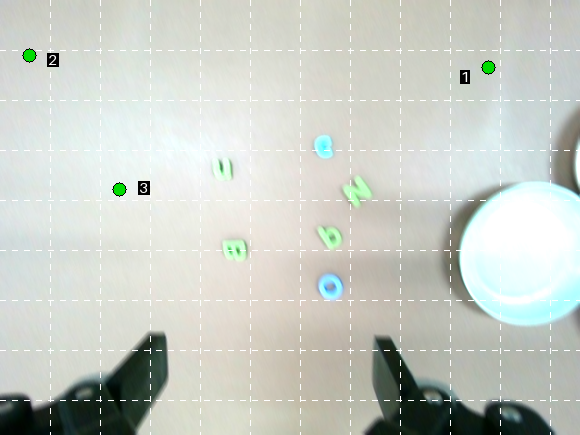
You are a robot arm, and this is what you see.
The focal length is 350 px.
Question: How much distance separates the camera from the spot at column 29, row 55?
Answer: 48.3 cm

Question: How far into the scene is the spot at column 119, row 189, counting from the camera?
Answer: 50.5 cm

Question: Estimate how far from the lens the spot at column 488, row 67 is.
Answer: 47.7 cm

